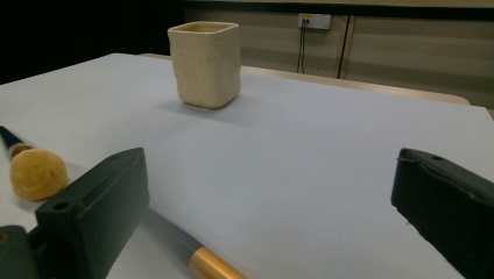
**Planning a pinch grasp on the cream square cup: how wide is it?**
9.3 cm

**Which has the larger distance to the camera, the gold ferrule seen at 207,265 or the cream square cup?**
The cream square cup

